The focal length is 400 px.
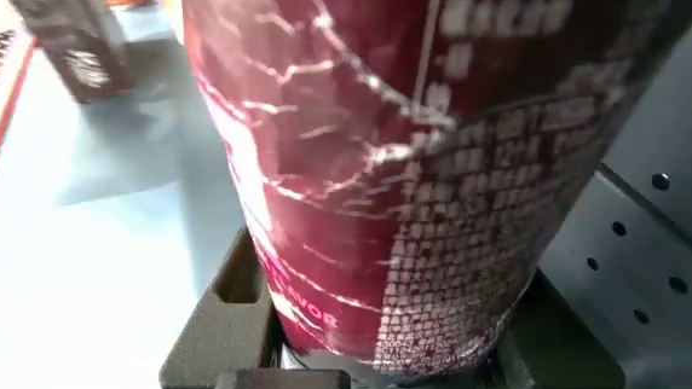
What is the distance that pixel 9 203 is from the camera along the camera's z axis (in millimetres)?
241

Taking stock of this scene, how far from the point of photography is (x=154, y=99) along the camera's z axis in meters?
0.30

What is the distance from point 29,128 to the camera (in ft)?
0.94

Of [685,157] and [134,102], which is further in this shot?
[134,102]

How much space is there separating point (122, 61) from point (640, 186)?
0.33 metres

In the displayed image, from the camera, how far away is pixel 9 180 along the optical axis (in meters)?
0.25

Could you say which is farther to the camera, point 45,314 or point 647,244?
point 45,314

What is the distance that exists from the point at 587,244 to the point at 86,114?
33.4cm

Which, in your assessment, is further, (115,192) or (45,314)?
(115,192)

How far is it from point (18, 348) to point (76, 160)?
0.13 m

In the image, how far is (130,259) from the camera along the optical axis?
8.24 inches

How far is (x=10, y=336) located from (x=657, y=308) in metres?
0.28

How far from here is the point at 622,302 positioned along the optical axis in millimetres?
159

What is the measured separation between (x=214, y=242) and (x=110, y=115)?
0.509 feet

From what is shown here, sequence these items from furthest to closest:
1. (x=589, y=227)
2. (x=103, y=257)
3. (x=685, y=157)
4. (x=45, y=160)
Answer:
(x=45, y=160), (x=103, y=257), (x=589, y=227), (x=685, y=157)

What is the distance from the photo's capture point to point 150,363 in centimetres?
17.4

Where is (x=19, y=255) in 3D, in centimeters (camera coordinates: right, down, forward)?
(-18.2, 3.4, 21.6)

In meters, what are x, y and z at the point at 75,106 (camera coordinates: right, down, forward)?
(-0.209, -0.068, 0.300)

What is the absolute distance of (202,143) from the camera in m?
0.27

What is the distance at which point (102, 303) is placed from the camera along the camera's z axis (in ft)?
0.64

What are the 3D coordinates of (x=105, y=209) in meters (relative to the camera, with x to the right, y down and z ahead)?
(-0.143, 0.009, 0.233)

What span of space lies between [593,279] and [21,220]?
307mm

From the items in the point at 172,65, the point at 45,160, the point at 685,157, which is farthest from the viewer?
the point at 172,65
